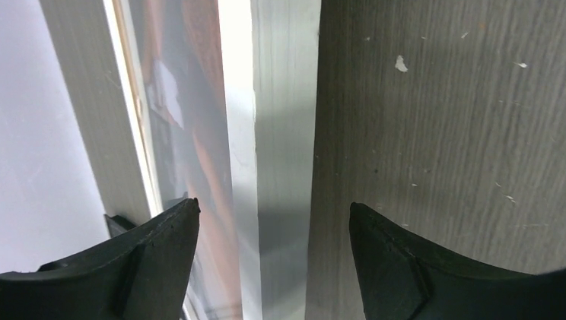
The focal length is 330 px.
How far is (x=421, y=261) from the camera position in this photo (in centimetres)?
7.8

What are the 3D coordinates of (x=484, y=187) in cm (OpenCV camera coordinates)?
(12.5, 1.7, 20.4)

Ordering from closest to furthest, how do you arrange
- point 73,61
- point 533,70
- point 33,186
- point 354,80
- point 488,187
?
point 533,70 < point 488,187 < point 354,80 < point 73,61 < point 33,186

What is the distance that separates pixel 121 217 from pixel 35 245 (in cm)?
14.5

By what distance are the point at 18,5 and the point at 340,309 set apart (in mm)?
576

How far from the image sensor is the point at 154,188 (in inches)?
17.39

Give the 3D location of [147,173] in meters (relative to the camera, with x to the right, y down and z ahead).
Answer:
(-0.181, 0.018, 0.438)

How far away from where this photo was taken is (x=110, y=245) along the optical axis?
90mm

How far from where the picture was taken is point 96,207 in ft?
1.98

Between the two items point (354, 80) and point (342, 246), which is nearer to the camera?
point (354, 80)

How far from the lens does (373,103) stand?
226mm

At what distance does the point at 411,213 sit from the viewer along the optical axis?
0.785 ft

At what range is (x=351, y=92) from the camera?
0.23m

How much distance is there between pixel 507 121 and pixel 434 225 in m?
0.09

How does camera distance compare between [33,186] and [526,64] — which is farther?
[33,186]

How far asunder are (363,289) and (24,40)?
0.58 m

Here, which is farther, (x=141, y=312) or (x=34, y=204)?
(x=34, y=204)

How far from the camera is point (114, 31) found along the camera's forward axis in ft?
1.20

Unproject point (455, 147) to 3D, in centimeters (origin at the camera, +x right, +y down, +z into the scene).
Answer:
(10.8, -0.8, 20.6)

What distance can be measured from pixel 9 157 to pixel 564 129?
25.06 inches

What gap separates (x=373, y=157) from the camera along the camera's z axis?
0.790 ft

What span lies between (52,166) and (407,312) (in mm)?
611

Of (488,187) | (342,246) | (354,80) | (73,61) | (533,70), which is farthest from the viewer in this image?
(73,61)
